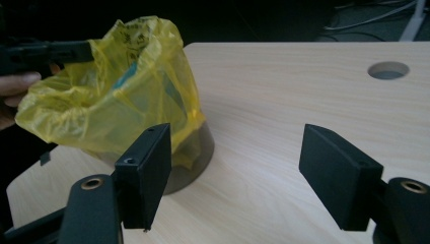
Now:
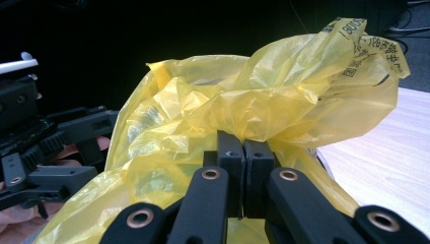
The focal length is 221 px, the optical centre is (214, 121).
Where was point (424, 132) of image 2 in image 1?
[292, 64]
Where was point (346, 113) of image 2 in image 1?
out of view
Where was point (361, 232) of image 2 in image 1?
on the gripper
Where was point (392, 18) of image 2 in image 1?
[324, 19]
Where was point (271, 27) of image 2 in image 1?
[221, 30]
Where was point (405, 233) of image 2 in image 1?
on the gripper
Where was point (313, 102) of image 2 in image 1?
out of view
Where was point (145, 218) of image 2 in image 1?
on the gripper
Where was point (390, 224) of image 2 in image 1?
on the gripper
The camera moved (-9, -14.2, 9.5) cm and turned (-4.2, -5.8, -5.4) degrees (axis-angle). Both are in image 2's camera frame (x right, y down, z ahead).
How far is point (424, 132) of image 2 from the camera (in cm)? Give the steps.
Same point in image 1: (292, 64)
Lens distortion: small
With the camera's turn undone = (292, 64) rotated by (4.2, 5.8, 5.4) degrees = (326, 53)
Parallax in x = 326 − 424 = -98 px
Pixels from centre = 326 − 214 = 112 px
Depth = (focal length × move right − pixels from centre × move ahead) / parallax = (221 × (-9) − 112 × 9.5) / (-98) = (-1989 − 1064) / (-98) = -3053 / (-98) = 31.2 cm
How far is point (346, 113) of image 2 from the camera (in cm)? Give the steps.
Same point in image 1: out of view, so can't triangulate
Estimated depth ≈ 9.3 cm
